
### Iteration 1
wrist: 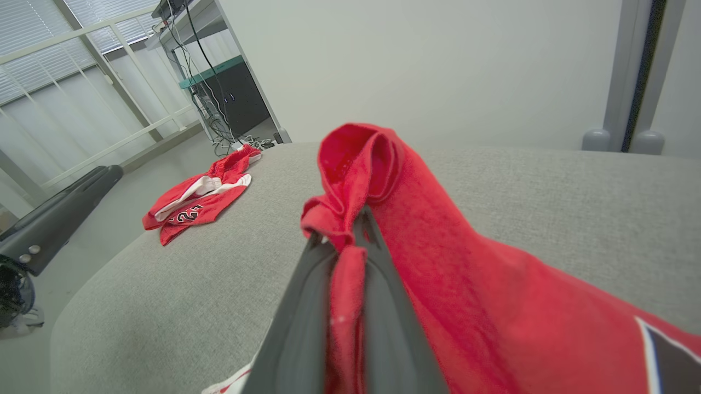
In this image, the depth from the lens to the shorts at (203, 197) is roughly 0.41 meters.

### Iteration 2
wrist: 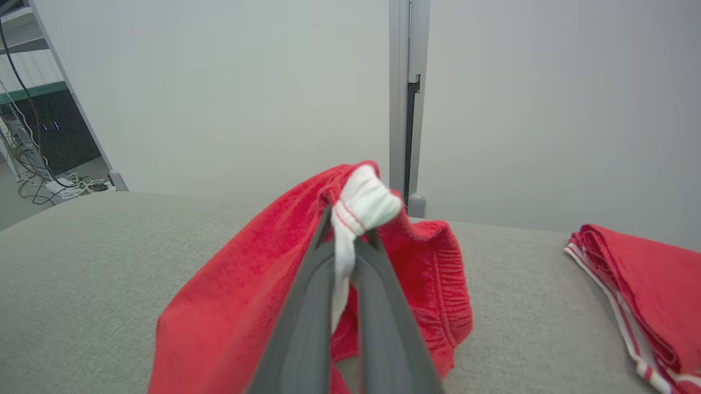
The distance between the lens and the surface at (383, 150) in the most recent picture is 0.59 meters.
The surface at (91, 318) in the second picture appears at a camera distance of 0.23 meters.
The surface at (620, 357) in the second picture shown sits 0.17 meters from the camera.
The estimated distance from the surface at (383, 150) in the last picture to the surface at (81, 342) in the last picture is 0.53 meters.
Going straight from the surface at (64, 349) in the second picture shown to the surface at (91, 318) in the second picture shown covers 0.03 meters.
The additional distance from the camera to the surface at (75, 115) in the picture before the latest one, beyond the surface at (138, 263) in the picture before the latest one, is 1.98 meters.
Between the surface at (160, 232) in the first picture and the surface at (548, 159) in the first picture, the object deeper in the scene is the surface at (160, 232) in the first picture.
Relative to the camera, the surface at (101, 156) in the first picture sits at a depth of 2.48 meters.
